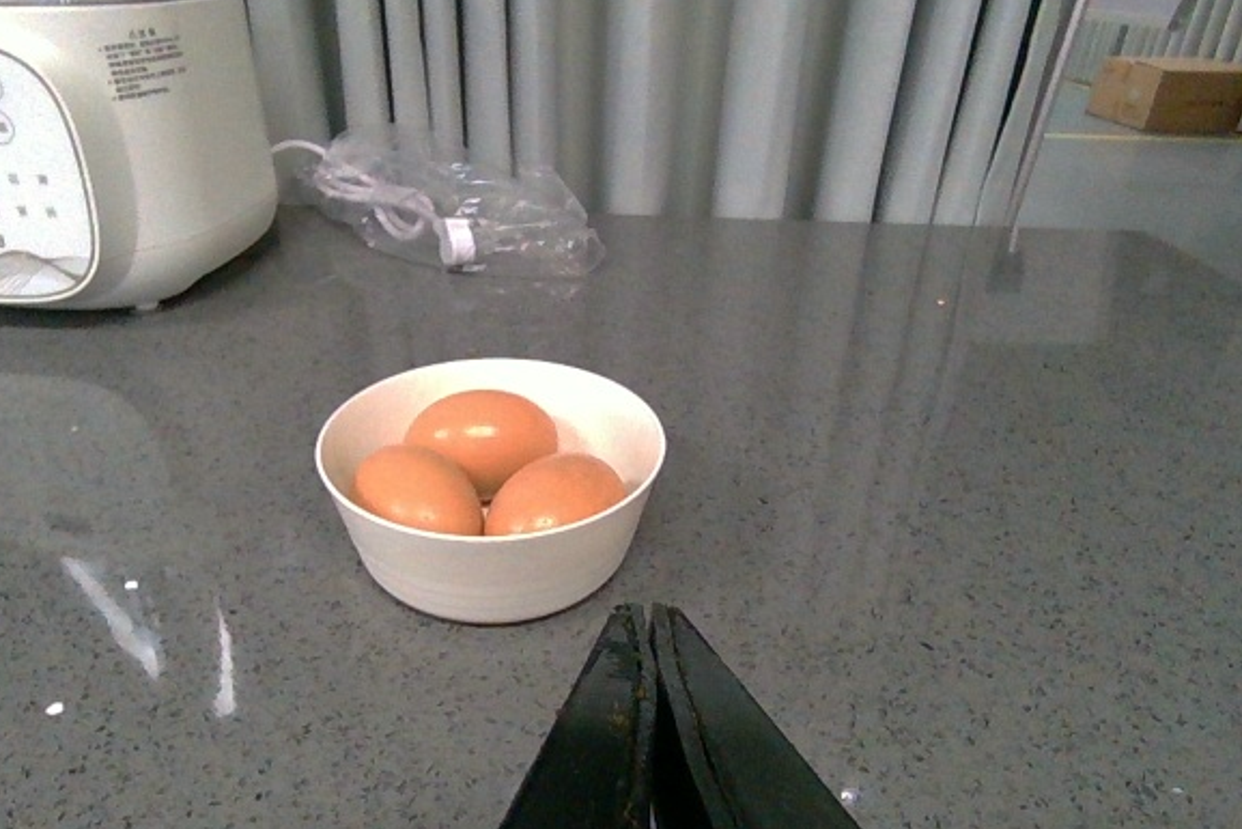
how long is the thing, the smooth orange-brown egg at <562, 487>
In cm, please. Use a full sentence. From one end to the other, the smooth orange-brown egg at <562, 487> is roughly 4.4 centimeters.
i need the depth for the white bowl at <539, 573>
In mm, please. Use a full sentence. The white bowl at <539, 573> sits 263 millimeters from the camera.
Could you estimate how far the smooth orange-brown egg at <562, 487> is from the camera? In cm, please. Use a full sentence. Seen from the camera, the smooth orange-brown egg at <562, 487> lies at a depth of 27.5 centimeters.
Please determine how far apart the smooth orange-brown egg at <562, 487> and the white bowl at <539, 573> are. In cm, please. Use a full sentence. In the real scene, the smooth orange-brown egg at <562, 487> and the white bowl at <539, 573> are separated by 2.9 centimeters, point to point.
